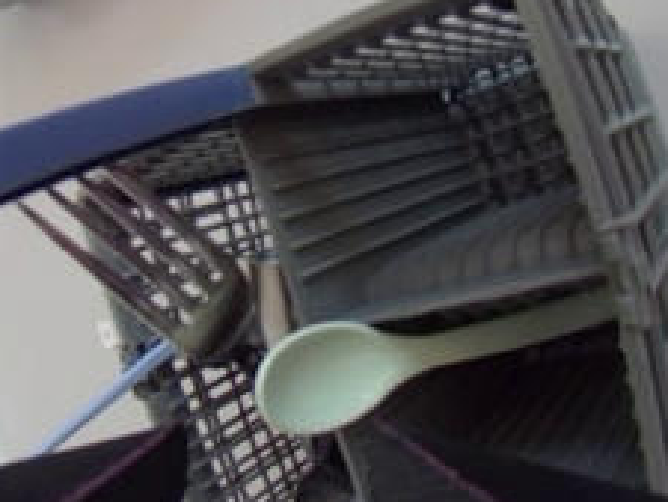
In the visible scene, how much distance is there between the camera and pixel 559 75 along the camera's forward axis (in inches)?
4.27

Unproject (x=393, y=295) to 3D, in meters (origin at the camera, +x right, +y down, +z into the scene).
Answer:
(0.014, 0.011, 0.162)

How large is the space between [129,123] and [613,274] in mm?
91

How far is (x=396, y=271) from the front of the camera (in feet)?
0.552

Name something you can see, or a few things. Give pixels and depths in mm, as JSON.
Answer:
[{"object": "pale green spoon", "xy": [334, 375], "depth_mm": 147}]

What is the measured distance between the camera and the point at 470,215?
0.216m

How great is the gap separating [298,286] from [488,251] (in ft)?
0.144

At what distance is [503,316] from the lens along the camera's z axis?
14.7 centimetres

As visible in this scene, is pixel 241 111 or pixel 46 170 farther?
pixel 241 111

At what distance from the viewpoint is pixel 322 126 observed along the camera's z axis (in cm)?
17.0

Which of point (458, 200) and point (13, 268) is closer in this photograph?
point (458, 200)

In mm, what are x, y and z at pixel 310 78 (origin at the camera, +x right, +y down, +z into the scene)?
(-5, -41, 156)

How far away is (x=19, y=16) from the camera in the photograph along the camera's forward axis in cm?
39.8

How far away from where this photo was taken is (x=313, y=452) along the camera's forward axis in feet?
0.706

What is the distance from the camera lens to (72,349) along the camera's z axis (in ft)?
1.483

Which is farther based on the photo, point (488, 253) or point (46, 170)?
point (488, 253)

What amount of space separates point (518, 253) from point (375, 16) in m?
0.057

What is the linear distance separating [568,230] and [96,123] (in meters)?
0.094
